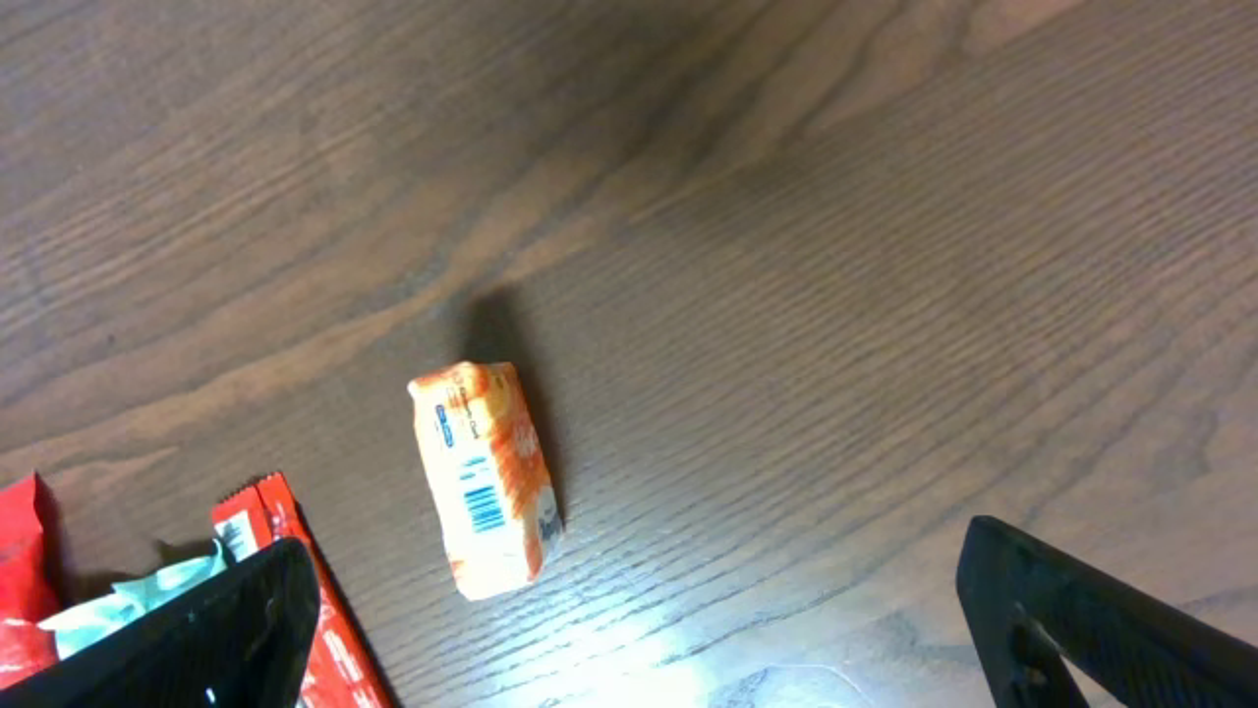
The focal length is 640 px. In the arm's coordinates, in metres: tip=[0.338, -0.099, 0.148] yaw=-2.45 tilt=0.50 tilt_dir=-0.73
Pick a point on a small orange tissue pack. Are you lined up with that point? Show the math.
Small orange tissue pack: at (486, 472)
Spot straight below the gripper: (657, 465)
Gap right in the picture ~ -0.053 m
Gap up in the picture ~ 0.002 m
Picture right, in the arm's axes = (cos(yaw), sin(yaw)) = (cos(-2.45), sin(-2.45)) = (-0.770, -0.638)
Picture up, in the arm's axes = (-sin(yaw), cos(yaw)) = (0.638, -0.770)
Move = gap right * picture right + gap up * picture up = -0.053 * (-0.770, -0.638) + 0.002 * (0.638, -0.770) = (0.042, 0.032) m
New position = tip + move = (0.338, -0.099) + (0.042, 0.032) = (0.380, -0.067) m
Length of the move = sqrt(0.042**2 + 0.032**2) = 0.053 m
Lined up (within 0.02 m)? 0.053 >= 0.02, so no
